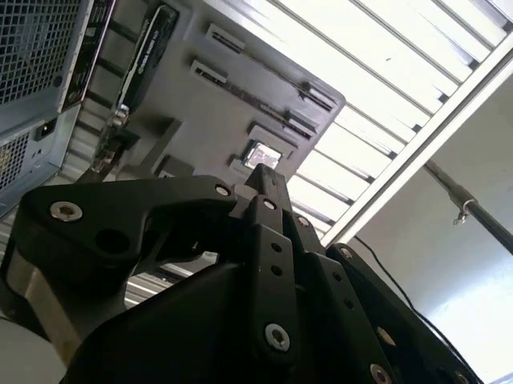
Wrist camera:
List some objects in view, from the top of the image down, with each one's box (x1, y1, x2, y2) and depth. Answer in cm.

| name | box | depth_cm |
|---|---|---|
| gray metal computer case | [0, 0, 113, 217] | 22.7 |
| gray metal pole | [424, 160, 513, 254] | 50.3 |

